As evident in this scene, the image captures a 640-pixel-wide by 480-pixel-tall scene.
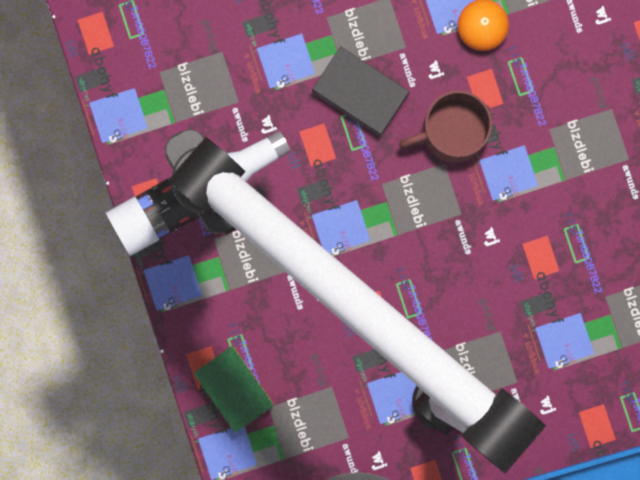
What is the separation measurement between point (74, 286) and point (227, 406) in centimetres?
80.6

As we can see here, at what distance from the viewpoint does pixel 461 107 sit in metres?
2.975

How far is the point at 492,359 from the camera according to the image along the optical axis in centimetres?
296.0

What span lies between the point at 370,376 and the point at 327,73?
39.8 centimetres

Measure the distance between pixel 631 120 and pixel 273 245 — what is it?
77.1 cm

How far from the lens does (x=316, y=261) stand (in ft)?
7.731

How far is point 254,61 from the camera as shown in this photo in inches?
117.43

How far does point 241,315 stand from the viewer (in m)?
2.963

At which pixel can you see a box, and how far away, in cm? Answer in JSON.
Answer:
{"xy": [360, 91], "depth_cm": 294.4}

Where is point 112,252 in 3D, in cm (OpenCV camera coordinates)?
(-33.5, 2.0, 366.6)

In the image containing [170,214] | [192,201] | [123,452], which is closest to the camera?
[192,201]

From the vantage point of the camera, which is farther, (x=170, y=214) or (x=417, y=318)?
(x=417, y=318)

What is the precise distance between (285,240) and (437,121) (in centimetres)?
64.8

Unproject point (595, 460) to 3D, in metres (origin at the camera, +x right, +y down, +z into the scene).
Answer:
(0.356, 0.285, 2.929)

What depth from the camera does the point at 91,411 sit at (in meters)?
3.651

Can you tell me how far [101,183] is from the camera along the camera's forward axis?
3.672 m

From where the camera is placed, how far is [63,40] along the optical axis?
2984 millimetres
